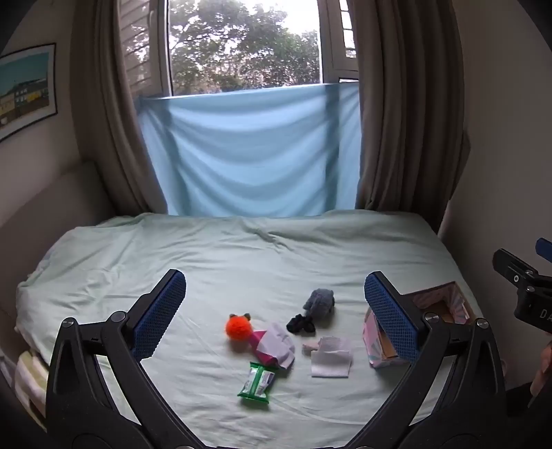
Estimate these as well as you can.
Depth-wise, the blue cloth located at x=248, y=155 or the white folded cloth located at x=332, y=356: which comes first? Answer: The white folded cloth
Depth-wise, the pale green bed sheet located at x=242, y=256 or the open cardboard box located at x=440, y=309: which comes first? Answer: The open cardboard box
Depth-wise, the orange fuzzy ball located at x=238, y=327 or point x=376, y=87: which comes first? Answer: The orange fuzzy ball located at x=238, y=327
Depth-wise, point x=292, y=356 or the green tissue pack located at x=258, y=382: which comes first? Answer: The green tissue pack located at x=258, y=382
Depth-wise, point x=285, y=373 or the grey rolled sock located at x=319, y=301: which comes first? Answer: Point x=285, y=373
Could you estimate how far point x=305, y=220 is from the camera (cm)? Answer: 92.0 centimeters
